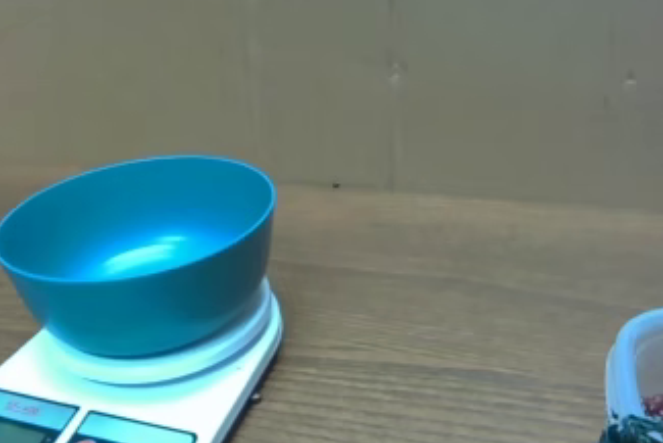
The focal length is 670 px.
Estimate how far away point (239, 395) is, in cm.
36.3
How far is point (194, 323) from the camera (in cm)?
35.8
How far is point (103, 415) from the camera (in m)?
0.357
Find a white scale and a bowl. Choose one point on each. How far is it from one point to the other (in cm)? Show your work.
White scale: pixel (88, 433), depth ≈ 34.7 cm
Bowl: pixel (129, 248), depth ≈ 47.0 cm
Difference across the image ≈ 9.1 cm
Depth difference = 47.0 - 34.7 = 12.3 cm
Distance = √(difference across the image² + depth difference²) = √(9.1² + 12.3²) = 15.3 cm
